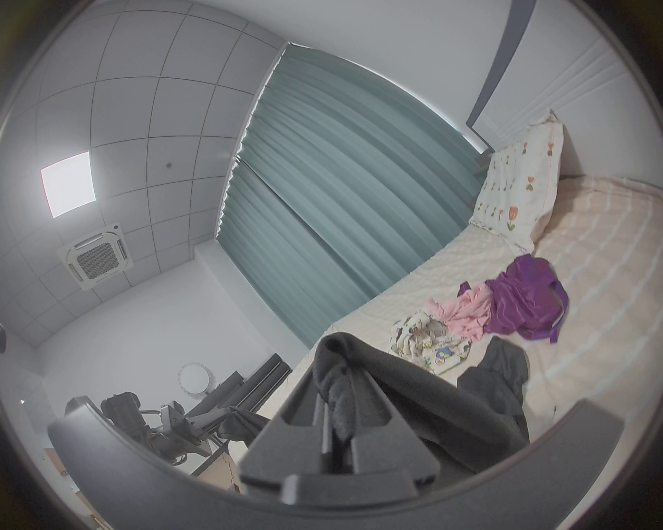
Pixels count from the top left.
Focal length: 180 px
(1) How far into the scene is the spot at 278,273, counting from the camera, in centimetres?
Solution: 253.4cm.
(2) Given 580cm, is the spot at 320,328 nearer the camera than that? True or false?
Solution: True.
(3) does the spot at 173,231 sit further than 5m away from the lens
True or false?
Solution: False.
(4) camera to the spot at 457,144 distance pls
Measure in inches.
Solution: 40.2in.
